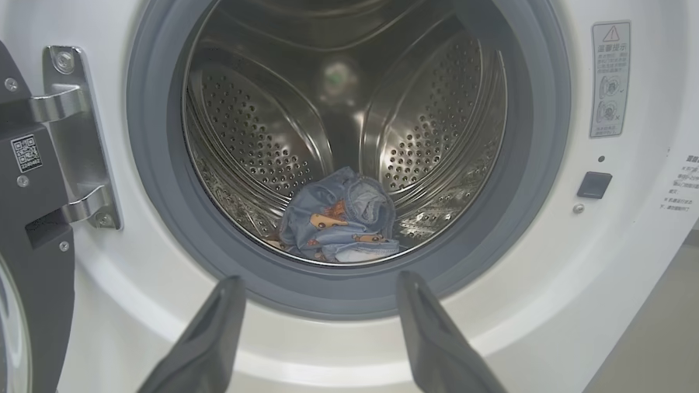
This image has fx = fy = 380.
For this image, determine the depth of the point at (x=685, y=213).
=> About 29.8 cm
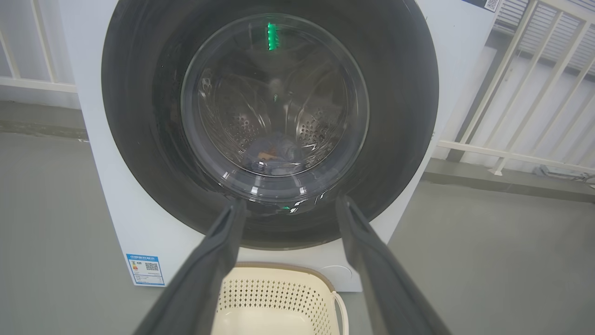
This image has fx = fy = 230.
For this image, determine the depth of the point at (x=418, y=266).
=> About 71.8 cm
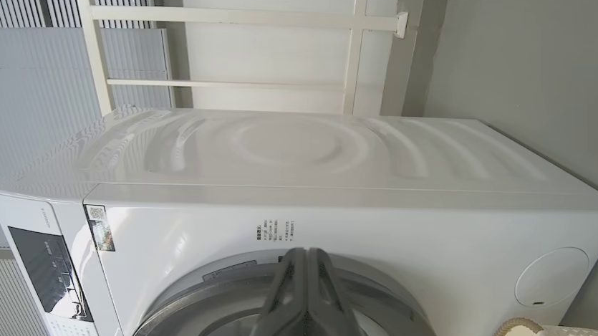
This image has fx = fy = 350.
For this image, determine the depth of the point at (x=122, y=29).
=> About 110.0 cm
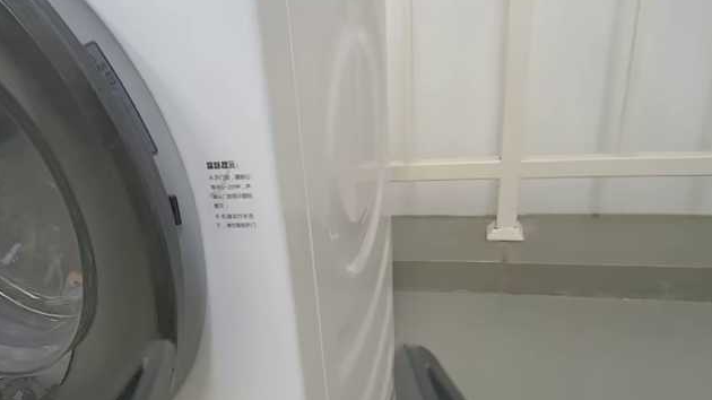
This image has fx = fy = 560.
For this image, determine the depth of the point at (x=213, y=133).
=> About 33.7 cm
